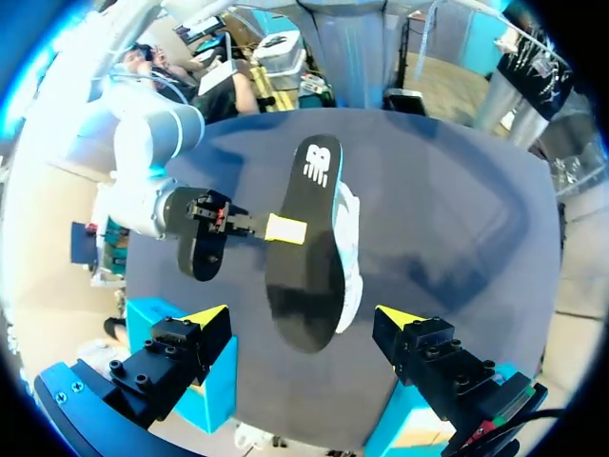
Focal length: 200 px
Depth reading at point (291, 303)?
=> 20.9 cm
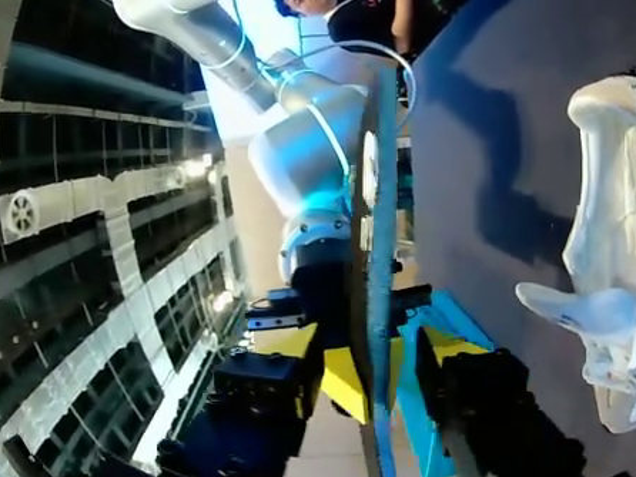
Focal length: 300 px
Depth reading at point (327, 409)?
=> 213.5 cm
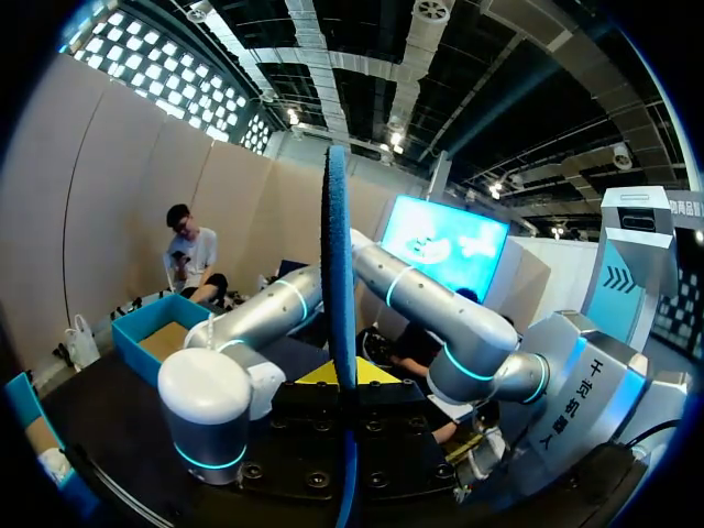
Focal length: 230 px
Depth reading at point (175, 246)?
=> 145.8 cm
